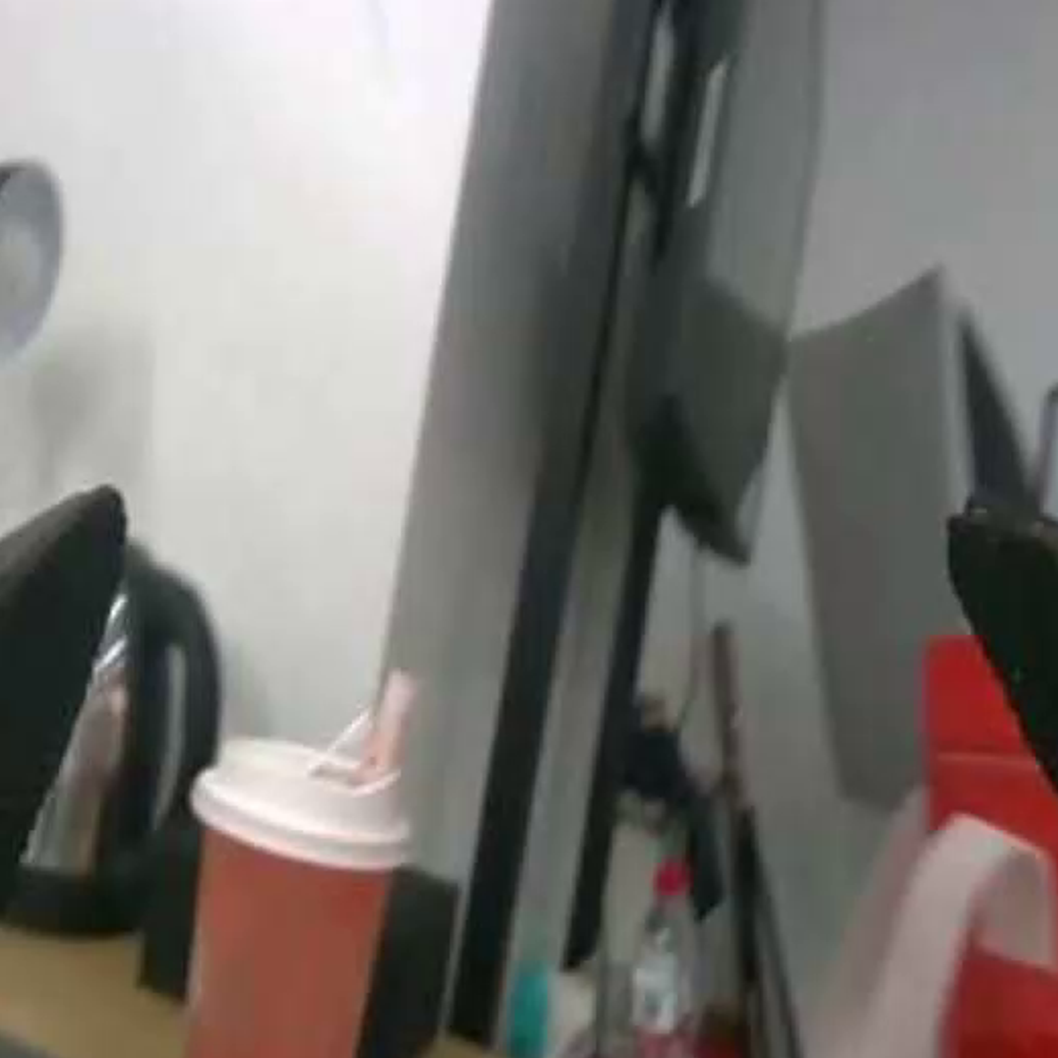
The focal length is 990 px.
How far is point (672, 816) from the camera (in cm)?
176.1
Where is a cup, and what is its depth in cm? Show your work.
Pixel: (304, 829)
Opposite edges: (192, 953), (373, 961)
Size in the image = √((373 - 192)² + (961 - 953)²) = 181 px
True size ≈ 7.0 cm
Distance from the camera = focal length × true size / size in the image = 990 × 7.0 / 181 = 38.3 cm
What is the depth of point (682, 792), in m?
1.794
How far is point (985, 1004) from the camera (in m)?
0.237
